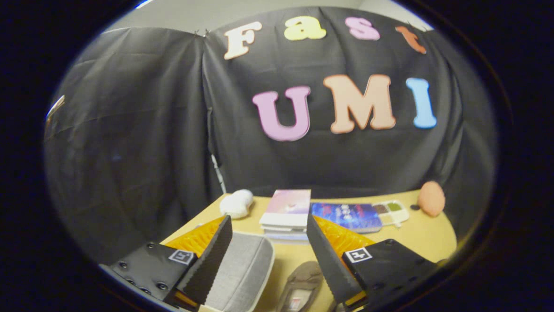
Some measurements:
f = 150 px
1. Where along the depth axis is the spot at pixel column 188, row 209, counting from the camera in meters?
About 0.747 meters
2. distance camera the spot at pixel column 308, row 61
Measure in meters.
About 0.672 meters
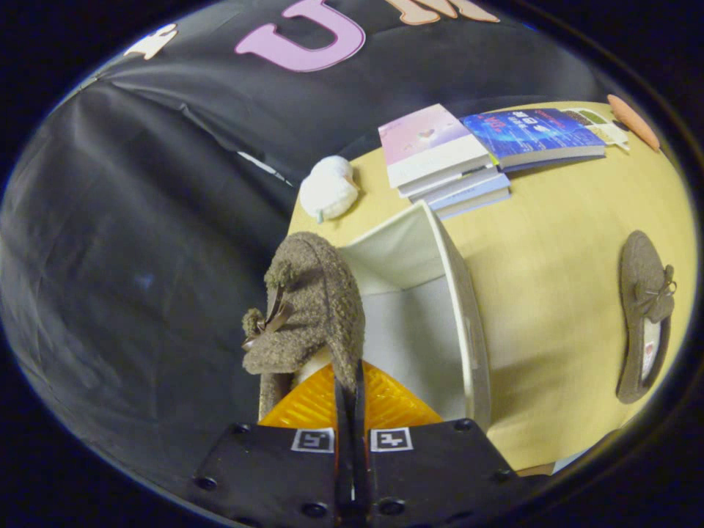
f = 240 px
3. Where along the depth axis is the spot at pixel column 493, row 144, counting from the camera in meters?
About 0.288 meters
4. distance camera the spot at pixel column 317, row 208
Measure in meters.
About 0.477 meters
